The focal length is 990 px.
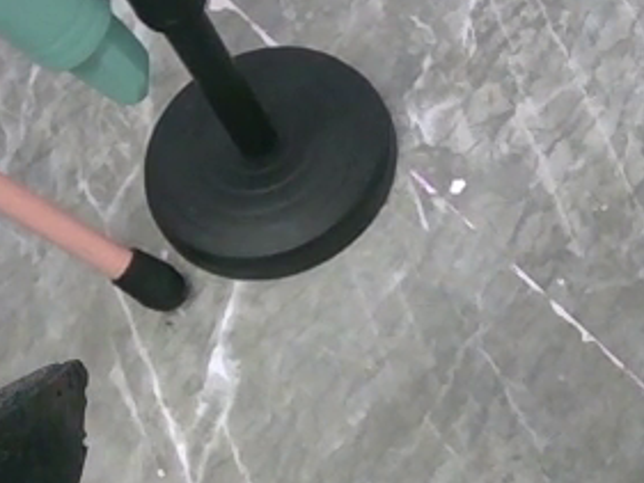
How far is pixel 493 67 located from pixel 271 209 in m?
0.117

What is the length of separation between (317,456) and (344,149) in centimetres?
12.7

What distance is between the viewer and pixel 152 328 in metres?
0.417

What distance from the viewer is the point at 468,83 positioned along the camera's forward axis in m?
0.432

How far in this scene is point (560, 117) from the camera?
411 millimetres

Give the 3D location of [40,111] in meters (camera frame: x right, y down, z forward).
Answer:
(-0.133, -0.062, 0.487)

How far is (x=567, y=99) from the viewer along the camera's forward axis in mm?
415

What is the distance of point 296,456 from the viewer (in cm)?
37.6

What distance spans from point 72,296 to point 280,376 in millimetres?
104

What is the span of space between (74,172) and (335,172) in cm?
13.0

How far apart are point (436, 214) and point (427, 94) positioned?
59 mm

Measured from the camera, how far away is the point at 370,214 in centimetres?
41.1

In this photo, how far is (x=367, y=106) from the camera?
42.5cm

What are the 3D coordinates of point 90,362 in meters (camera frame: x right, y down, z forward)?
(-0.094, 0.050, 0.417)

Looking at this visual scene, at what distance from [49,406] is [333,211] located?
0.900 feet

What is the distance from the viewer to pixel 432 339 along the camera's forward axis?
0.382 meters

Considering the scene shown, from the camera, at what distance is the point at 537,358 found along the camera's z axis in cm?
36.8

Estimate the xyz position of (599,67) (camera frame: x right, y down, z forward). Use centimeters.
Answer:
(11.9, -7.5, 41.7)
